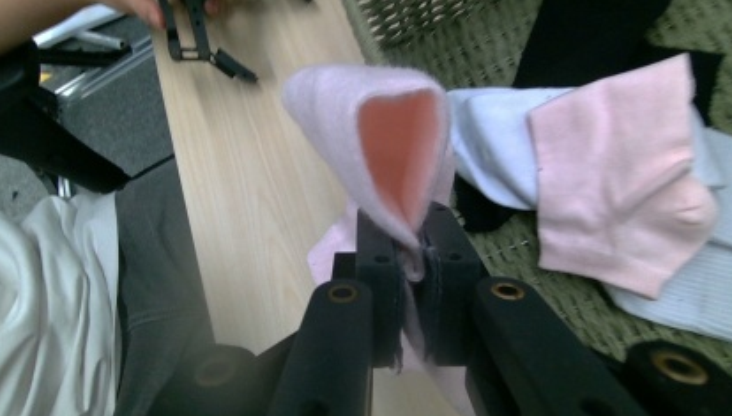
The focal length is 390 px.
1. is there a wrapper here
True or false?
False.
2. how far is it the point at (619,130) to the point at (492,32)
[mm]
That's roughly 132 mm.
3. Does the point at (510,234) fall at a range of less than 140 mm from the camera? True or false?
False.
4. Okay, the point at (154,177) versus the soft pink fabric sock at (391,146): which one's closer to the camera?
It's the soft pink fabric sock at (391,146).
